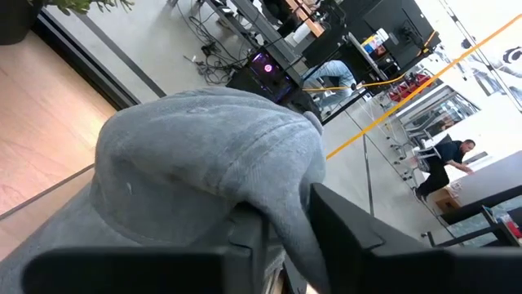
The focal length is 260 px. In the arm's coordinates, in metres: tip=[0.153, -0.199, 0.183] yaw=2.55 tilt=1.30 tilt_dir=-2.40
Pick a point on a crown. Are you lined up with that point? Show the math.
Crown: at (203, 155)
Spot straight below the gripper: (288, 193)
Offset right in the picture ≈ -0.040 m
Offset up in the picture ≈ -0.005 m, after correcting for the viewing angle (in raw pixels, the point is above the landing spot)
Picture right, in the arm's axes = (cos(yaw), sin(yaw)) = (cos(2.55), sin(2.55)) = (-0.830, 0.558)
Picture up, in the arm's axes = (-sin(yaw), cos(yaw)) = (-0.558, -0.830)
Move = offset right × picture right + offset up × picture up = -0.040 × (-0.830, 0.558) + (-0.005) × (-0.558, -0.830) = (0.036, -0.018) m
New position = tip + move = (0.153, -0.199) + (0.036, -0.018) = (0.189, -0.217) m
Length of the move = √(0.036² + (-0.018)²) = 0.040 m
Lined up (within 0.02 m)? 0.040 ≥ 0.02, so no
